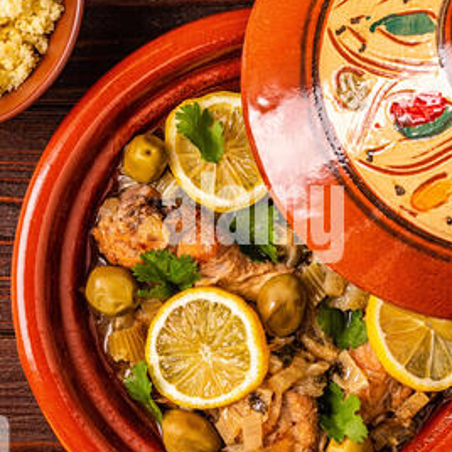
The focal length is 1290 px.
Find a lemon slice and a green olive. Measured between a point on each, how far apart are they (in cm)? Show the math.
Lemon slice: pixel (206, 348), depth ≈ 58.9 cm
Green olive: pixel (282, 304), depth ≈ 58.6 cm
Gap in the image plane ≈ 4.0 cm
Depth gap = 58.9 − 58.6 = 0.3 cm
Straight-line distance = √(gap in the image plane² + depth gap²) = √(4.0² + 0.3²) = 4.0 cm
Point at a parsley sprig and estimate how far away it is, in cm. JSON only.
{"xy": [164, 274], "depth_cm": 59.4}
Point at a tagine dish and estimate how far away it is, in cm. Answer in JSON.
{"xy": [253, 317], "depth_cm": 58.3}
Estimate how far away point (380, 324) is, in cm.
59.0
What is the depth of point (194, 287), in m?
0.594
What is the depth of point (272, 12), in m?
0.505
